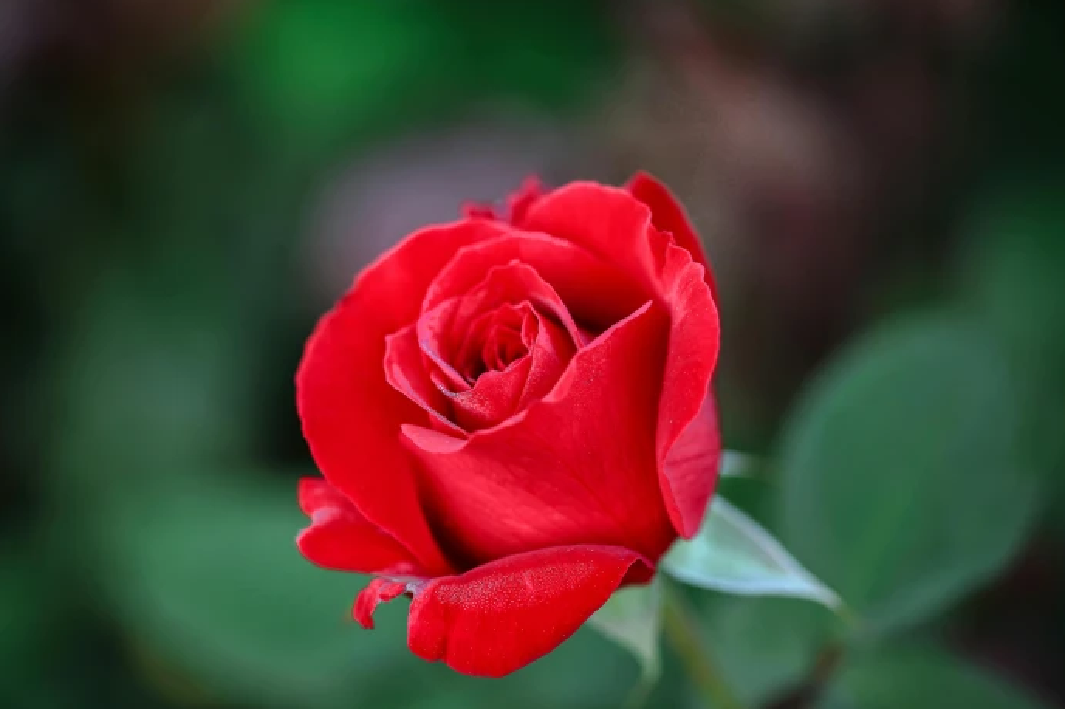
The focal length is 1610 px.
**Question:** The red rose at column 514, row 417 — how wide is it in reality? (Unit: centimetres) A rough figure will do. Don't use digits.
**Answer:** Seven centimetres.

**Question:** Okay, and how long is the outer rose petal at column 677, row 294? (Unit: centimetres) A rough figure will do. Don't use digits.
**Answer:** Four centimetres.

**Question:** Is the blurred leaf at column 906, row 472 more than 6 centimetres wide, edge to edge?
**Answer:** No.

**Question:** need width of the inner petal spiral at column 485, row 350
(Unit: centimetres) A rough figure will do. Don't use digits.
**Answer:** Two centimetres.

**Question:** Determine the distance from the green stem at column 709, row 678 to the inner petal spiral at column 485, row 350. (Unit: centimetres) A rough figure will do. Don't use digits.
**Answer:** Seven centimetres.

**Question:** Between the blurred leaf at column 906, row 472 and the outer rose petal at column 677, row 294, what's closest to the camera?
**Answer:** The outer rose petal.

